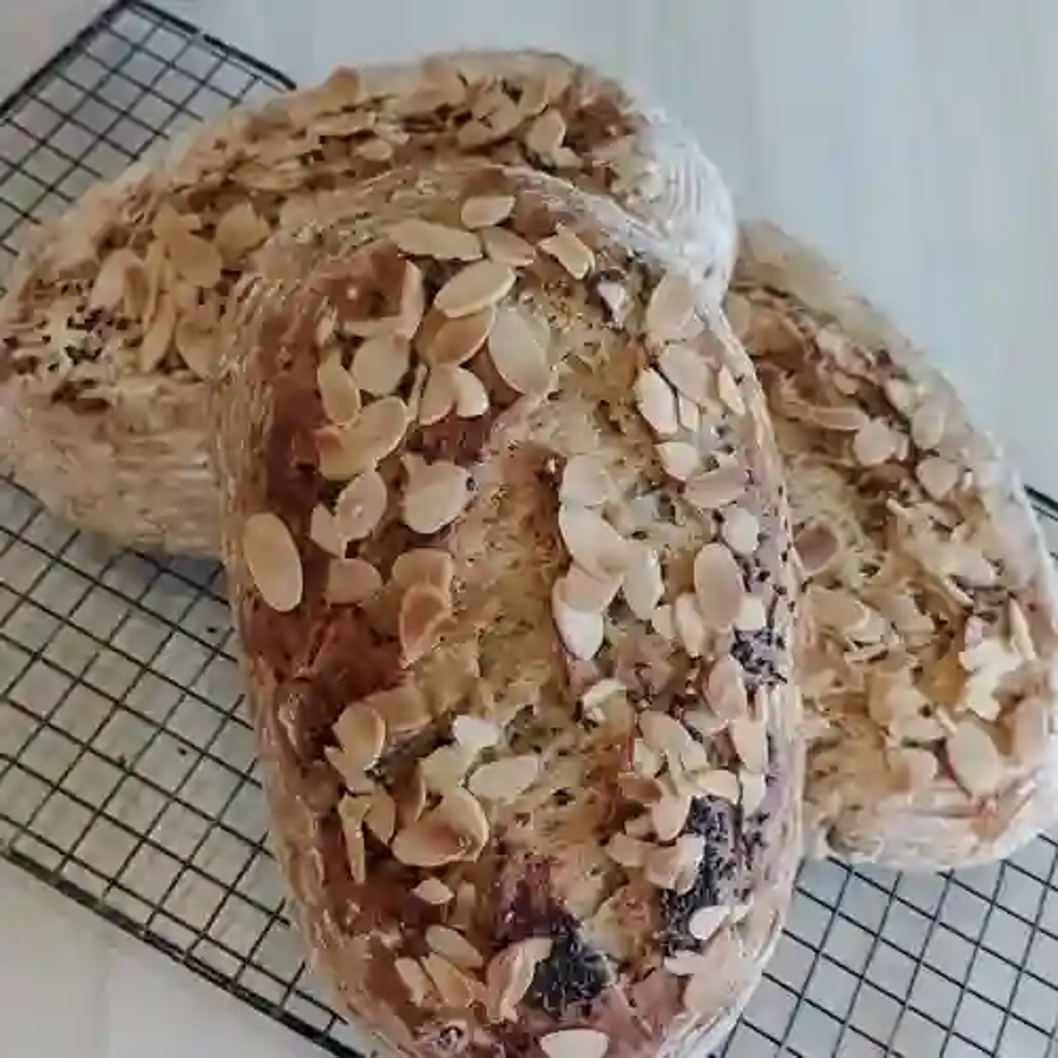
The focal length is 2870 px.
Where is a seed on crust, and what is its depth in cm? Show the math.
Position in the image: (274, 561)
Endpoints: (259, 513), (288, 610)
Apparent size = √((288 − 259)² + (610 − 513)²) = 101 px
True size ≈ 2.0 cm
Depth = focal length × true size / apparent size = 2870 × 2.0 / 101 = 56.8 cm
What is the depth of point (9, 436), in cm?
64.7
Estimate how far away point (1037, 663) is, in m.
0.63
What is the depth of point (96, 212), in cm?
65.8
